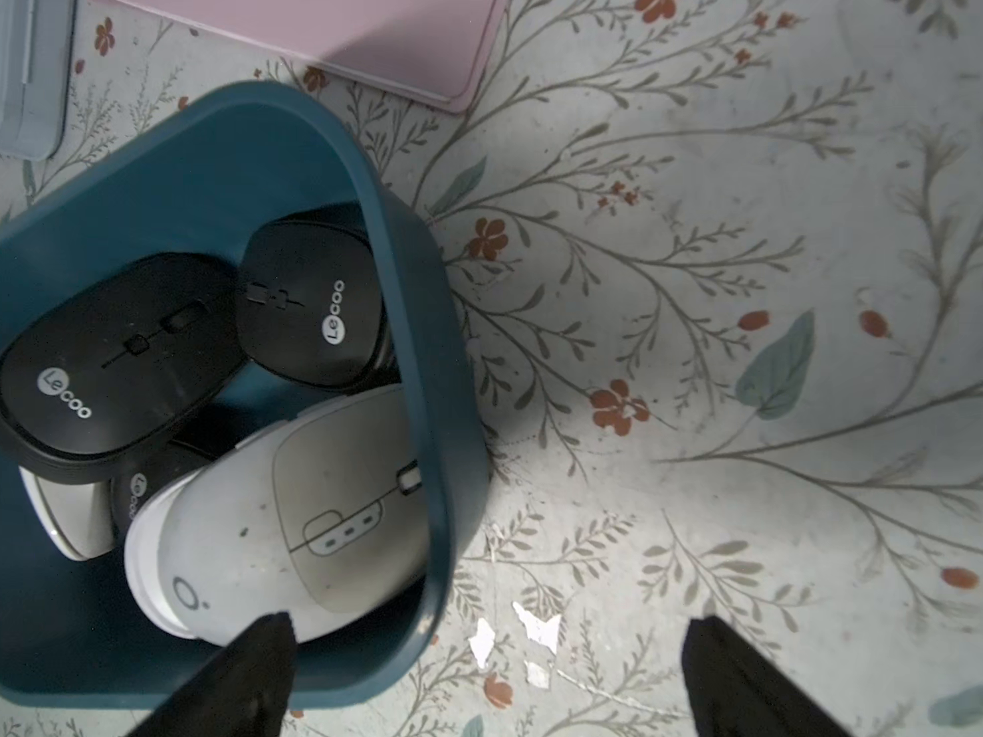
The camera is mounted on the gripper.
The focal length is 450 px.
Query: With depth held fixed, what translation aligns the gripper with the white mouse near <293, 529>?
Result: left 5.3 centimetres; up 0.3 centimetres
Query: need to line up on the black mouse near <115, 365>, how much each way
Result: left 13.9 centimetres; up 2.0 centimetres
Query: Tell me the sideways distance I'd have to cover to line up with the pink folder.
Result: left 3.5 centimetres
Query: Which way in the onboard image, up or down, gets the tool pointing at the pink folder?
Result: up
